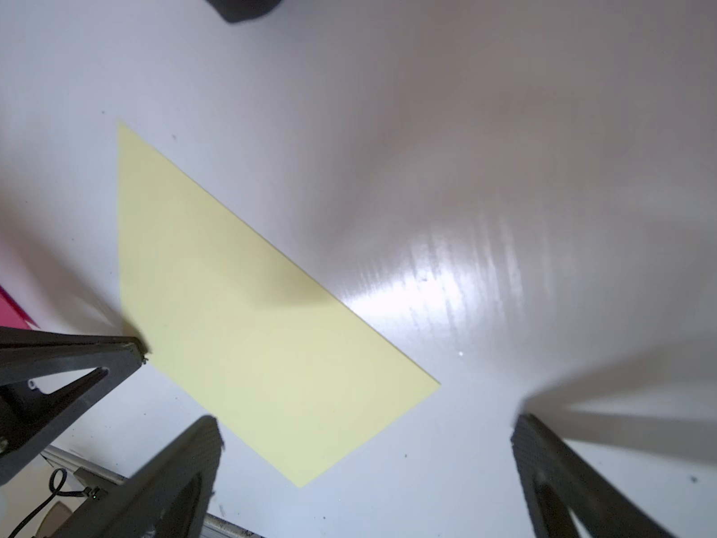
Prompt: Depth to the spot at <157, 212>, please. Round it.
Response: 0.12 m

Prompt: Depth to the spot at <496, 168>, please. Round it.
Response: 0.07 m

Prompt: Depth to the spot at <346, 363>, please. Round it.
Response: 0.12 m

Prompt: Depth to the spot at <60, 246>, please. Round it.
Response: 0.16 m

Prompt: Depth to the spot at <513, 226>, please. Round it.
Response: 0.07 m

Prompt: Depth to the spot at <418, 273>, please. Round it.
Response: 0.09 m

